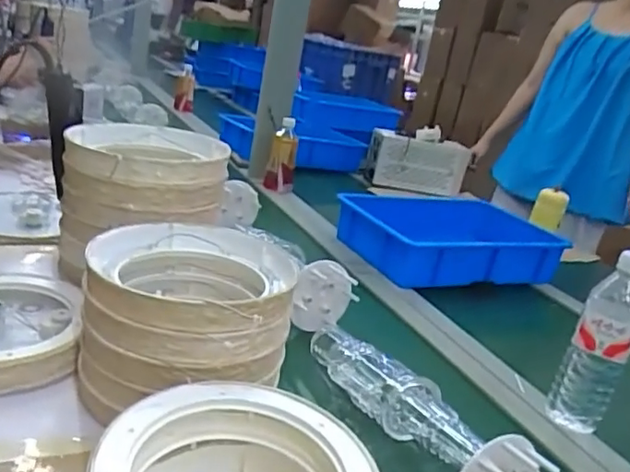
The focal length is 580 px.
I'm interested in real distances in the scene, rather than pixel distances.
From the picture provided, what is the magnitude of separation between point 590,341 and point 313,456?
39.5cm

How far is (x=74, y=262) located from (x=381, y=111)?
1618 mm

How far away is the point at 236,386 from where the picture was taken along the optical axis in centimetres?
50.3

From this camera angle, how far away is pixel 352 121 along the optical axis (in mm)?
2210

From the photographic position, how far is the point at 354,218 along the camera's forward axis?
1153 mm

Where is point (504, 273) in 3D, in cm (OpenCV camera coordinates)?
(36.3, 7.2, 115.4)

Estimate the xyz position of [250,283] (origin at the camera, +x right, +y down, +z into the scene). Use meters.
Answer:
(-0.077, 0.057, 0.693)

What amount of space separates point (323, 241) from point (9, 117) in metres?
1.03

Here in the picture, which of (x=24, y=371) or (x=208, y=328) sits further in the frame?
(x=24, y=371)

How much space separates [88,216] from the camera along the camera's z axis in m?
0.73

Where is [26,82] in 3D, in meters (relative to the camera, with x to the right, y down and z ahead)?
(-1.070, -0.570, 2.094)

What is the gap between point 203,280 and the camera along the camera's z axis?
701 millimetres

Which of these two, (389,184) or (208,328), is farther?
(389,184)

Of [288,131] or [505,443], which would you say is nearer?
[505,443]

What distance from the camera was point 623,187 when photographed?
1889mm

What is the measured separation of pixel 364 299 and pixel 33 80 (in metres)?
1.69

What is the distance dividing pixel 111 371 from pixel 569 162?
177.6 cm

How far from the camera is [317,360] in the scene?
766 mm

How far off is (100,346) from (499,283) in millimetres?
833

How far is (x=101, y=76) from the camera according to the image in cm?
253.1

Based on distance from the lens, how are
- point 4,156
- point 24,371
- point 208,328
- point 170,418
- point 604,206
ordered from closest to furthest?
point 170,418
point 208,328
point 24,371
point 4,156
point 604,206

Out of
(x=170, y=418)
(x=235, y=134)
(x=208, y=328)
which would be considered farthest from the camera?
(x=235, y=134)

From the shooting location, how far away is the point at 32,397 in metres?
0.59
